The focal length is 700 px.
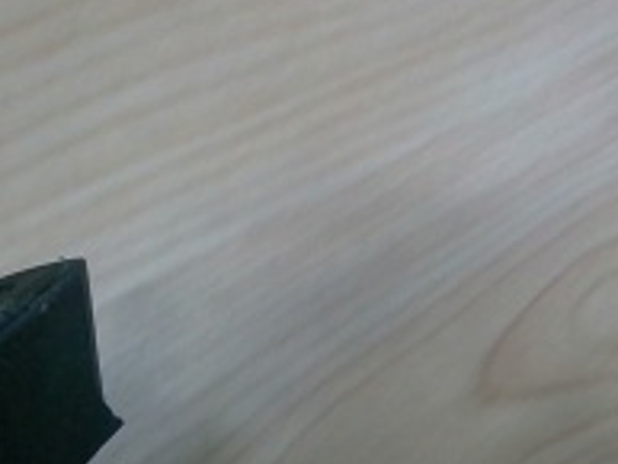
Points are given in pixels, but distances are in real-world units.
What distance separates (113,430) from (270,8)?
10.2cm

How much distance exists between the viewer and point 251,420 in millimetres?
114

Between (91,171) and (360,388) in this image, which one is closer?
(360,388)

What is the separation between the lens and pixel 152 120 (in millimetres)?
145

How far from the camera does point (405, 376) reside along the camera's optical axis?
115 millimetres

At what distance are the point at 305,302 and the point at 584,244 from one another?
0.05 meters

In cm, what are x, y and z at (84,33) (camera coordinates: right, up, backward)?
(-4.8, 4.3, -15.7)

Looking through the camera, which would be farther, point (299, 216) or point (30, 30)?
point (30, 30)

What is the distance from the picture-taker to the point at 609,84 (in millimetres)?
141

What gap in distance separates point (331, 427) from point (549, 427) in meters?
0.04

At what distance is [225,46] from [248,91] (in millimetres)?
14

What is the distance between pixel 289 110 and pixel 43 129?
0.163 ft

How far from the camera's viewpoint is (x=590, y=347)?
11.5 centimetres

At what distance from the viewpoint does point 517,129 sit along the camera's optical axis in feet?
0.45

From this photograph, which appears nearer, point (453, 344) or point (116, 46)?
point (453, 344)

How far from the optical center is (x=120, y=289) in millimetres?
127

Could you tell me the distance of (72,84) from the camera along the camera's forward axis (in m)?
0.15

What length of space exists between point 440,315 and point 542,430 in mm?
26

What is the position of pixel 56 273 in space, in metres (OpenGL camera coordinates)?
(-0.029, -0.005, -0.083)

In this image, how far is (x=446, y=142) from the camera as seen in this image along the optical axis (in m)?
0.14

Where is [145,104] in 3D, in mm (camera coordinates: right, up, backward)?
(-33, 26, -147)
